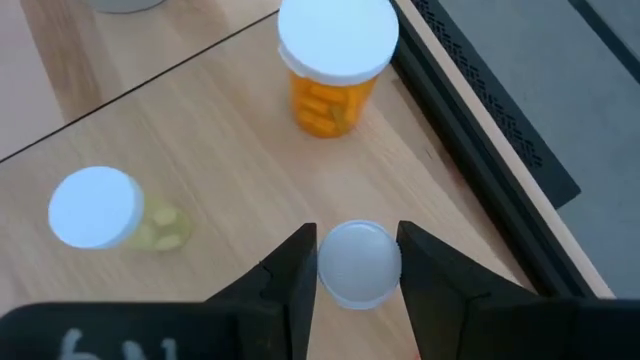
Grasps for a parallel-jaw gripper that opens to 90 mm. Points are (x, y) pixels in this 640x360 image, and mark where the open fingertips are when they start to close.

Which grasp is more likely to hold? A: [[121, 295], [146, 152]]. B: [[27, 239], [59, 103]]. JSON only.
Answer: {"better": "A", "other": "misses"}

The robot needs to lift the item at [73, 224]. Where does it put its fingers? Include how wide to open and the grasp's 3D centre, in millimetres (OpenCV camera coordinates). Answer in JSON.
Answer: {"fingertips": [[112, 278], [162, 164]], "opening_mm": 48, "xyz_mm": [-75, 15, 131]}

